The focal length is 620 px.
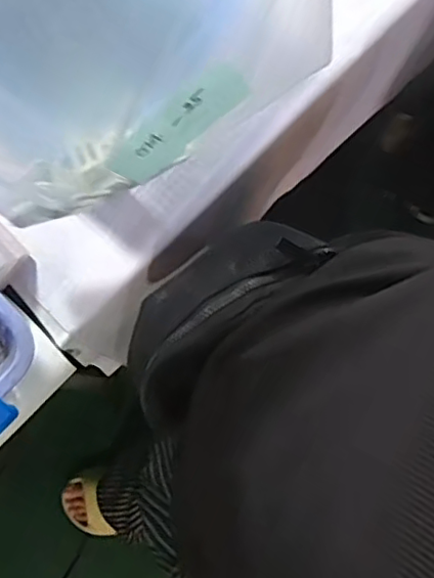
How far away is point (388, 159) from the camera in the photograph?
1432mm

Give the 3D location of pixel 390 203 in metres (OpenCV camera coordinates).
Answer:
(0.376, -0.201, 1.406)

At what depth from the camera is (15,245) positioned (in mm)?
556

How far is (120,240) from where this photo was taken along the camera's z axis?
58.7cm

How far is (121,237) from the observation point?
0.588m

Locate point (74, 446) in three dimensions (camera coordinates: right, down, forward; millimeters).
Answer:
(-325, 341, 1428)

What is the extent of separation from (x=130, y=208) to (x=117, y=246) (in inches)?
1.58

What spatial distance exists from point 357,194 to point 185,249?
85.5 cm

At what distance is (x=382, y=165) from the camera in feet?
4.694

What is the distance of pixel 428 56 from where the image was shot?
0.972 m

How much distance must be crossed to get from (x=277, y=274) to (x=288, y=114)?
0.243 m

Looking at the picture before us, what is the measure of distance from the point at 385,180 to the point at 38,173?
3.587 ft

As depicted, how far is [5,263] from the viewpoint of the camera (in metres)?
0.546

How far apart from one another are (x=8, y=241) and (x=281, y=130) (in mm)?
298

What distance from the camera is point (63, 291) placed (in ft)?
1.887

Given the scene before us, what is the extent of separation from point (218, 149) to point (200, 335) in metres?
0.247

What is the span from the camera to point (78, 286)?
0.576m

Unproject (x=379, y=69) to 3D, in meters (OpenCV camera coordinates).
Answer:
(0.216, -0.300, 0.827)
